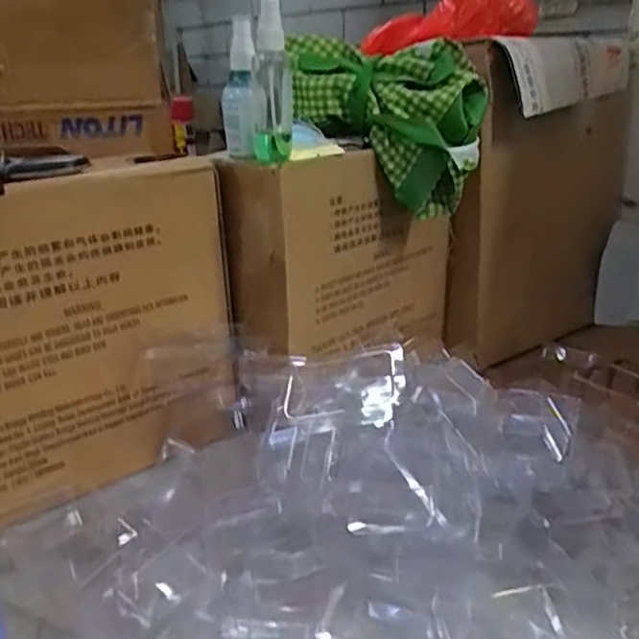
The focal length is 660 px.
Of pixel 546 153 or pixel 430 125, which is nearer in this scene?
pixel 430 125

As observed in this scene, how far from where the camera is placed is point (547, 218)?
2.814ft

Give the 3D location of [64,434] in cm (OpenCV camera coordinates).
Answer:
(-21.6, 9.7, 56.3)

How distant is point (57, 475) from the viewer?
0.57 meters

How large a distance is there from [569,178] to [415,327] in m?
0.29

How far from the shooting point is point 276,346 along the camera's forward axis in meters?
0.60

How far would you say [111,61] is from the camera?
2.507 ft

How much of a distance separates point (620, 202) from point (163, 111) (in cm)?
65.1

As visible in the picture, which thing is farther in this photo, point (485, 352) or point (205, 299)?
point (485, 352)

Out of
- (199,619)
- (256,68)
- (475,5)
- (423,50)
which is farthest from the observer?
(475,5)

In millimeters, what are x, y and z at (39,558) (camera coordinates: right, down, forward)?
(-218, 187, 517)

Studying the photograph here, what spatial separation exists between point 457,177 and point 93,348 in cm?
37.5

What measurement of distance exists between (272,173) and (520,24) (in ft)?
1.32

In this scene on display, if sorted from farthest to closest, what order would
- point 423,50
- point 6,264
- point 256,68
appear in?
point 423,50 → point 256,68 → point 6,264

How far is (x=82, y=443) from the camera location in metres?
0.57

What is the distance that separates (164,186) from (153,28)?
0.28m

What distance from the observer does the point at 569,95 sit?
0.78 meters

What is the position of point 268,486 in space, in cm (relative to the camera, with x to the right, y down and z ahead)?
(-3.8, 12.4, 49.0)

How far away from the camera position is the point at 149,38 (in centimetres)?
74.8

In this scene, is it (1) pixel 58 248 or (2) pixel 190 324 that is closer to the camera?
(1) pixel 58 248

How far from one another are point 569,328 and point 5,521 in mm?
753

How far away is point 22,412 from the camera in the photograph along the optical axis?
53.6 centimetres

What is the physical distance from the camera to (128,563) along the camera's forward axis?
17.88 inches
